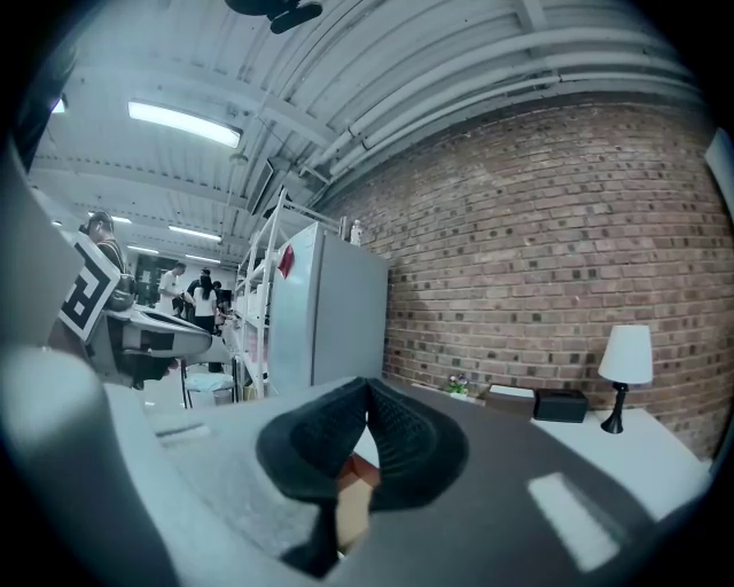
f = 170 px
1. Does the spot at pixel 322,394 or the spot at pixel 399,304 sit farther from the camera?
the spot at pixel 399,304
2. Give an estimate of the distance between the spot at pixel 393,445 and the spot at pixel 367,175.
roughly 1894 mm
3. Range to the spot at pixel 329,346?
roughly 759 mm
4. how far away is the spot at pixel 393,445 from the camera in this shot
roughly 77 mm
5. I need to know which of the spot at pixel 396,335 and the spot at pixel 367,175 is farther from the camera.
the spot at pixel 367,175
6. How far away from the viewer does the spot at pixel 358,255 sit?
roughly 911 mm
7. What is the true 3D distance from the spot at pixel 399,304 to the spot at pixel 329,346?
roughly 532 mm
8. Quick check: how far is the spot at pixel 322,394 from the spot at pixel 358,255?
roughly 868 mm
